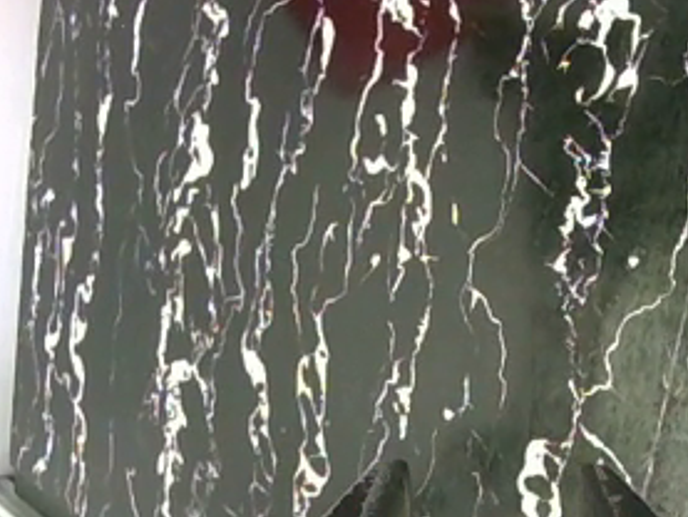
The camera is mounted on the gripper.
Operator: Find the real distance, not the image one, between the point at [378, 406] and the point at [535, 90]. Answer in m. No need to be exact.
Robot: They're about 0.18 m apart.
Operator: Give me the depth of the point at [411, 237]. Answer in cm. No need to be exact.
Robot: Approximately 48 cm.
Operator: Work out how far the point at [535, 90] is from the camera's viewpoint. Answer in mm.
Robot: Close to 426 mm.
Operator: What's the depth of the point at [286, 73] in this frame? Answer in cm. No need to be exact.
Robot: It's 56 cm away.
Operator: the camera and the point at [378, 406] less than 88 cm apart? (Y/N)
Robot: Y
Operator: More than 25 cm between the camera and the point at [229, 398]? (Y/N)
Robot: Y
